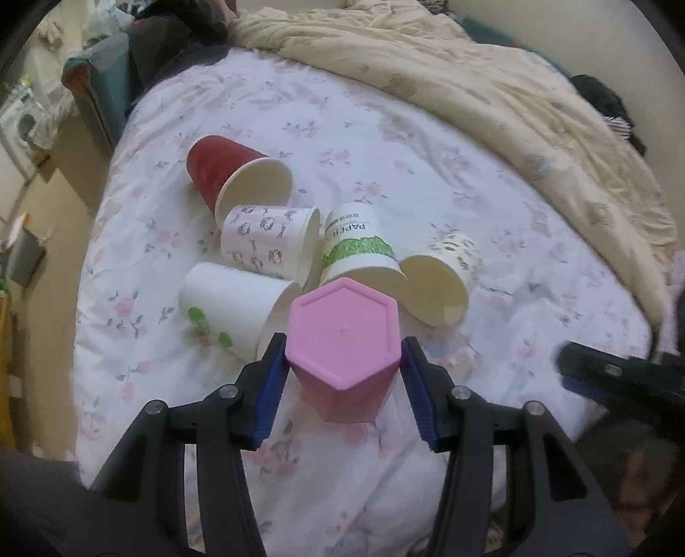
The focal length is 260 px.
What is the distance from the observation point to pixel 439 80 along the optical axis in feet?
1.225

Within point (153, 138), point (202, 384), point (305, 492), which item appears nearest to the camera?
point (305, 492)

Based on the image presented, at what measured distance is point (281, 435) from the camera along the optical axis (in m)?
0.173

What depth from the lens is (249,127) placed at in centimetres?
33.9

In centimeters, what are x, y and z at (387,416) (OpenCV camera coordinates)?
(3.5, 11.6, 19.3)

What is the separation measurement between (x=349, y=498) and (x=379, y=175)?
0.351 m

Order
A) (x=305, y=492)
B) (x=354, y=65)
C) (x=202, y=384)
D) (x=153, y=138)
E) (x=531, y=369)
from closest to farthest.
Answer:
(x=305, y=492), (x=202, y=384), (x=531, y=369), (x=153, y=138), (x=354, y=65)

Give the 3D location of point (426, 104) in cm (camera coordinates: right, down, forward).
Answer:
(15.3, -31.6, 39.7)

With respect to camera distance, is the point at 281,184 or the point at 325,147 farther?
the point at 325,147

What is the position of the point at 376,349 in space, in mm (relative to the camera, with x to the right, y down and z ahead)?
(13, 29, 98)

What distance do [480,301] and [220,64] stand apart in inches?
30.89

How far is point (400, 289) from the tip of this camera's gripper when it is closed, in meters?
0.093

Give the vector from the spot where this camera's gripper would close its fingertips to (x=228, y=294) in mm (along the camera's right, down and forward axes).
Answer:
(-77, -22, 33)

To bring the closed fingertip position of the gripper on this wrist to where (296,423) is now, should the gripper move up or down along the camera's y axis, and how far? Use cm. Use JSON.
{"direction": "down", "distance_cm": 8.2}

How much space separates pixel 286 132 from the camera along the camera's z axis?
1.134ft

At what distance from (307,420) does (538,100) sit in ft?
2.614

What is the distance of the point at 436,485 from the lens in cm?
15.3

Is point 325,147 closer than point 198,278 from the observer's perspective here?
No

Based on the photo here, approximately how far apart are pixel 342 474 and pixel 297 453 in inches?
1.51

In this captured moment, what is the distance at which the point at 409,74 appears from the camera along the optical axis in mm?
382

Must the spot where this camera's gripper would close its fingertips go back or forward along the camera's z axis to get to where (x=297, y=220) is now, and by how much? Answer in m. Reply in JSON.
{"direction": "forward", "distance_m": 0.061}

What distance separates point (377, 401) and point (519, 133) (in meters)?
0.470

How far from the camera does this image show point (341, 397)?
0.095 meters

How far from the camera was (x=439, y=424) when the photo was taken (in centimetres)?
6.4

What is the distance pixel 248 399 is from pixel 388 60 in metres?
0.580

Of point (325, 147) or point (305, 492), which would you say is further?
point (325, 147)

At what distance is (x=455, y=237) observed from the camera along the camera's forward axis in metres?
0.231
